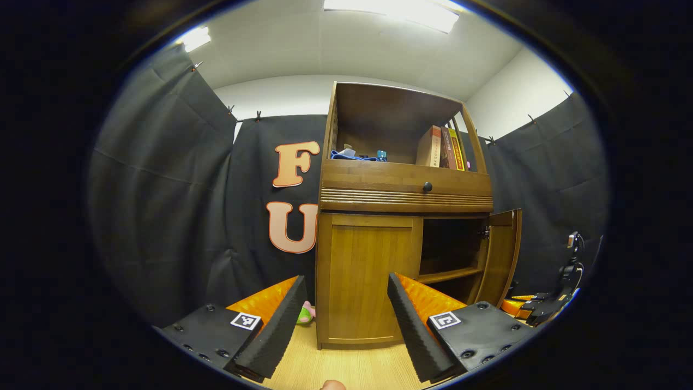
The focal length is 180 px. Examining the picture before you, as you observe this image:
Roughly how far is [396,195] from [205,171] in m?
0.914

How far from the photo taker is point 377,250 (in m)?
0.425

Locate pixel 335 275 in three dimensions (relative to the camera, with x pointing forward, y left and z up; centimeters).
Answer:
(40.5, 2.9, -23.4)

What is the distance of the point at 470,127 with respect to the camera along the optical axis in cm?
52.8

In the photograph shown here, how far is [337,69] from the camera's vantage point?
185.9 centimetres

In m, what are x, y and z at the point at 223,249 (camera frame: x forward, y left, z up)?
(0.744, 0.675, -0.335)

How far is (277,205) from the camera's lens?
3.082 ft

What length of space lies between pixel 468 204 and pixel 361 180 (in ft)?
1.130

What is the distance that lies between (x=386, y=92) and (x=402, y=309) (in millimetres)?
826

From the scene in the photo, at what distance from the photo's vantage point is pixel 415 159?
85.6 centimetres

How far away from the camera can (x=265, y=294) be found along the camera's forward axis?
0.099 metres

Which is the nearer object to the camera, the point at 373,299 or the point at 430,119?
the point at 373,299

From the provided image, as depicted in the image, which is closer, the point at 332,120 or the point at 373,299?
the point at 373,299

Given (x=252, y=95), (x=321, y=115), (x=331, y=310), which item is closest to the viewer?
(x=331, y=310)

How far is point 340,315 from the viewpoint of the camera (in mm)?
383

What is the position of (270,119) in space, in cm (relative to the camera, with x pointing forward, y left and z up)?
(110.1, 56.8, 64.5)

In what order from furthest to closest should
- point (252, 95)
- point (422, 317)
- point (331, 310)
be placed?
point (252, 95) → point (331, 310) → point (422, 317)

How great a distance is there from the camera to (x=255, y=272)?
33.73 inches

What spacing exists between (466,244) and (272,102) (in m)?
2.159

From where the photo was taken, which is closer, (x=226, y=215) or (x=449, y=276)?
(x=449, y=276)

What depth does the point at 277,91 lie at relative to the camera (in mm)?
1681

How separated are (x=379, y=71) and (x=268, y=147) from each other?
204.8 cm

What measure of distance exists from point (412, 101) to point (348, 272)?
81.9 centimetres
